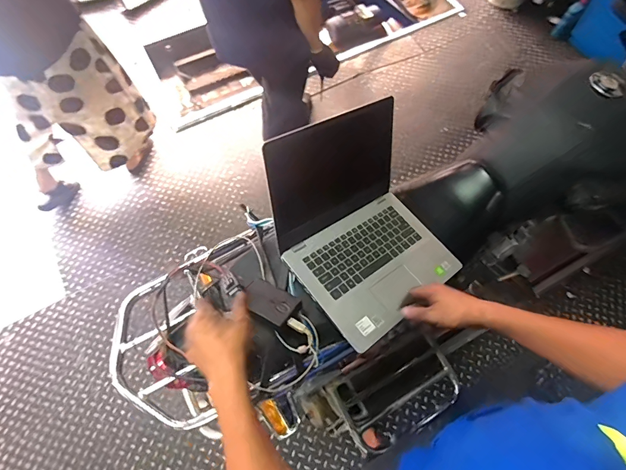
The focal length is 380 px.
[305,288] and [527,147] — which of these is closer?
[305,288]

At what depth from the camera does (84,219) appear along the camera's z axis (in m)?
1.898

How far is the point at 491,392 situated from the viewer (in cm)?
148.9

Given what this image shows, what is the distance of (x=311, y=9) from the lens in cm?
110.2

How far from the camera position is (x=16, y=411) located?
1.565 m

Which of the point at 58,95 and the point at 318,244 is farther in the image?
the point at 58,95

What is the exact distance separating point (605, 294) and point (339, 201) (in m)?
1.525

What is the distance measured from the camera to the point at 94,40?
137.5 centimetres

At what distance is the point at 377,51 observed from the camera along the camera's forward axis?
2.325 m

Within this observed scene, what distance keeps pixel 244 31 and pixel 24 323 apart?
5.084 ft

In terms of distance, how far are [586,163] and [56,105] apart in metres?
1.707

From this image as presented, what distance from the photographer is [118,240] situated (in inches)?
72.76

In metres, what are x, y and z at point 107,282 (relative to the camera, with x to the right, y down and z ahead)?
(-0.939, 0.217, 1.770)

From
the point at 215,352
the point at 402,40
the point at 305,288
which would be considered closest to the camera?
the point at 215,352

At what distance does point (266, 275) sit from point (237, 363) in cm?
24.5

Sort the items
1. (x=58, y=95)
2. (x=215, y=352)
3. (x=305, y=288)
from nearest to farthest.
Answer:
(x=215, y=352)
(x=305, y=288)
(x=58, y=95)

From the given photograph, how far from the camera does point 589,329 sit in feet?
1.629

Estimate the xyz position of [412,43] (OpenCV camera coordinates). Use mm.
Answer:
(630, -1209, 2362)

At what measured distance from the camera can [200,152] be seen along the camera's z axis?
6.771 ft

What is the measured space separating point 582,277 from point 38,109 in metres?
2.323

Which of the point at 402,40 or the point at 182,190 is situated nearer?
the point at 182,190

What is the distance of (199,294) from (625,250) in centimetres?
187.6

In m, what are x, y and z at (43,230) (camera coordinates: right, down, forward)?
(-1.296, -0.022, 1.877)
